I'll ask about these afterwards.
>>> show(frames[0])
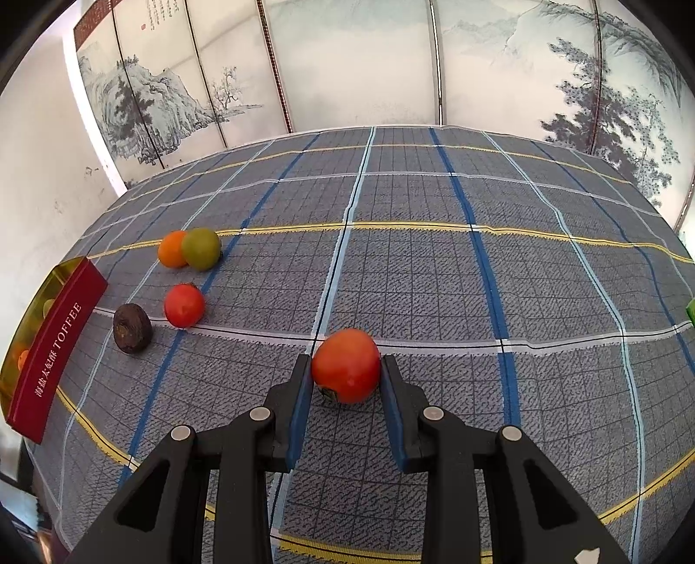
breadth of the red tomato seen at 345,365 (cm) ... 2.7
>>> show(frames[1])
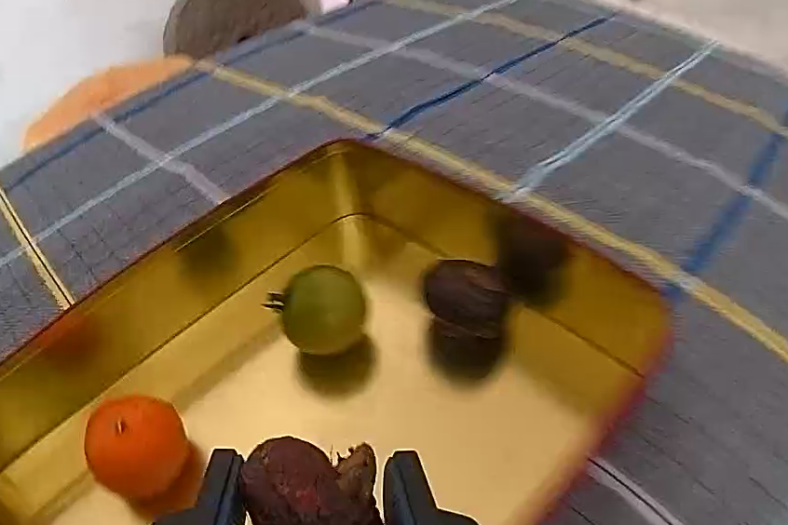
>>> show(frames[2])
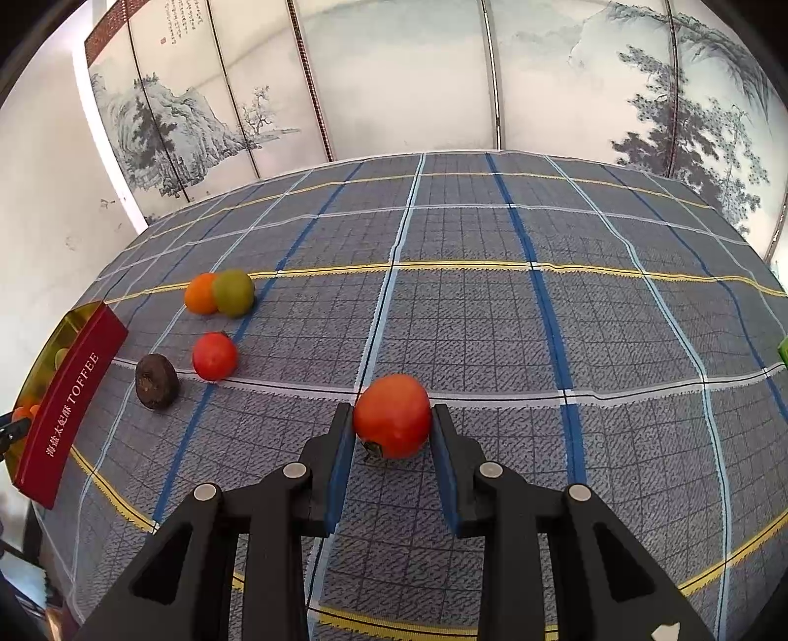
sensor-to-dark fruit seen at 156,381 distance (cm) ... 15.5
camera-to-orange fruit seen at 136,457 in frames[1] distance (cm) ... 19.3
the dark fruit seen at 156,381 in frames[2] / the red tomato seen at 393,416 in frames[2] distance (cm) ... 16.5
